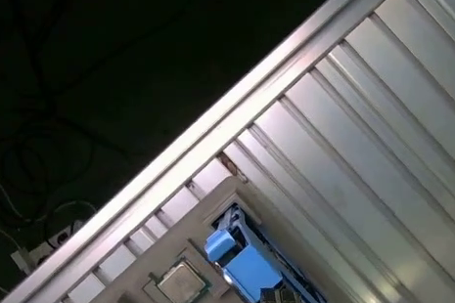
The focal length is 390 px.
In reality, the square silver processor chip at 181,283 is 3 cm wide.
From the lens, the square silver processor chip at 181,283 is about 34 cm away.
